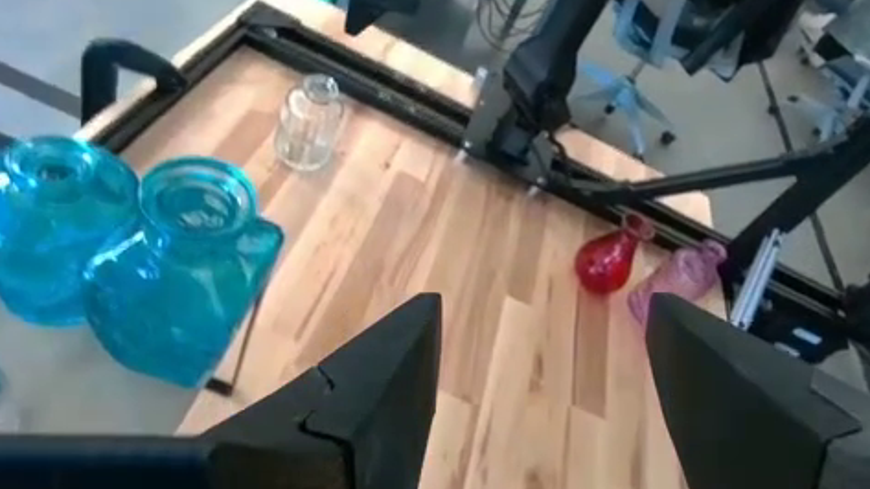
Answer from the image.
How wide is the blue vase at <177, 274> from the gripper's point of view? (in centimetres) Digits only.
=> 6.1
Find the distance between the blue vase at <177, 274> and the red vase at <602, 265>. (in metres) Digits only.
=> 0.529
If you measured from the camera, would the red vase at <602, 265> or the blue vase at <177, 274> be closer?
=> blue vase
